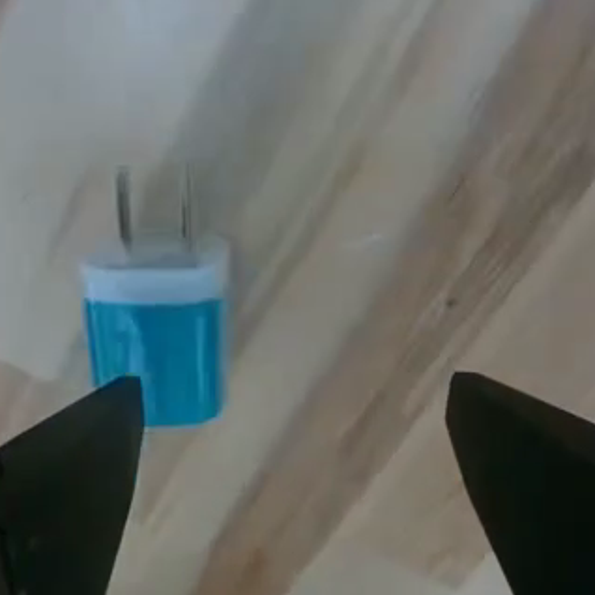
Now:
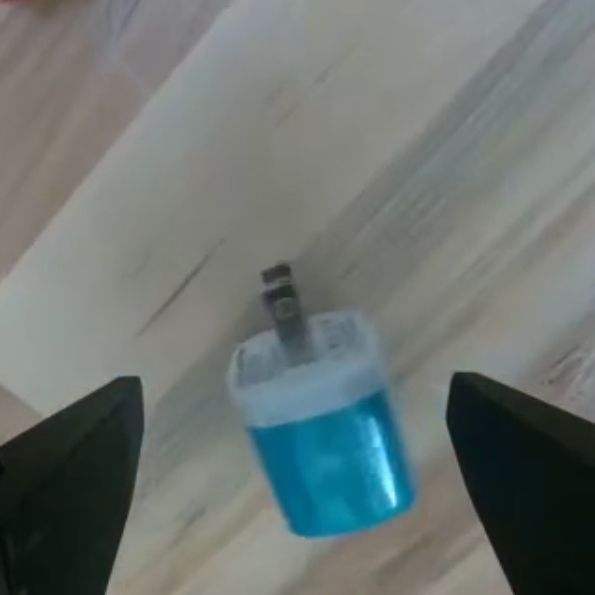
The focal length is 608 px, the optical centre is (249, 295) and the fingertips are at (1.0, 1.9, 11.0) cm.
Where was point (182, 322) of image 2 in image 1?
[81, 238]
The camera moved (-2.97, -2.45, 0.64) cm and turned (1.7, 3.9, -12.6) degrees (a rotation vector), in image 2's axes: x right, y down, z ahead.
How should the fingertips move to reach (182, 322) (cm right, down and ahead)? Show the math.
Same point in image 1: (81, 238)
Lens distortion: small
With the camera's turn undone = (81, 238) rotated by (-1.7, -3.9, 12.6) degrees = (51, 215)
Disparity in x = 51 − 182 = -131 px
Pixels from centre = 51 − 249 = -198 px
Depth = (focal length × move right − pixels from centre × move ahead) ÷ disparity = (608 × (-2.97) − (-198) × 0.64) ÷ (-131) = (-1805.76 − (-126.72)) ÷ (-131) = -1679.04 ÷ (-131) = 12.8 cm
Right of the camera = (x − centre x) × depth ÷ focal length = (182 − 249) × 12.8 ÷ 608 = -1.4 cm
Down from the camera = (y − centre y) × depth ÷ focal length = (322 − 295) × 12.8 ÷ 608 = 0.6 cm
Offset = (right, down, depth) − fingertips = (-1.4, 0.6, 12.8) − (1.0, 1.9, 11.0) = (-2.4, -1.3, 1.8) cm
Is that point where the fingertips would close? no
